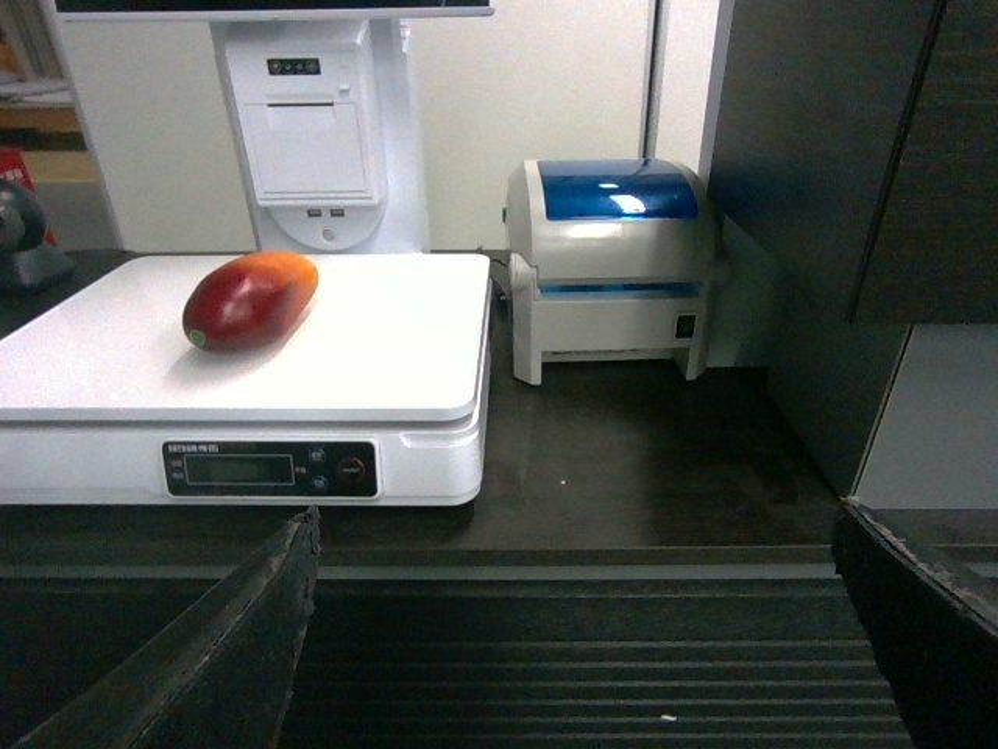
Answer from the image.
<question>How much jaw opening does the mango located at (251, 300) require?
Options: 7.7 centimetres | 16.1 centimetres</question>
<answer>7.7 centimetres</answer>
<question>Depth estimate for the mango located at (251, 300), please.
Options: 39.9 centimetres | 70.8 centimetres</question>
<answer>39.9 centimetres</answer>
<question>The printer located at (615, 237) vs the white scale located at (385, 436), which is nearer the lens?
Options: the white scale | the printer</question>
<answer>the white scale</answer>
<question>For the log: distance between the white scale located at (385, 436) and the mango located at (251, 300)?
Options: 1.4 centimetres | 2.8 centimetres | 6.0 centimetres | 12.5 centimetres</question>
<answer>12.5 centimetres</answer>
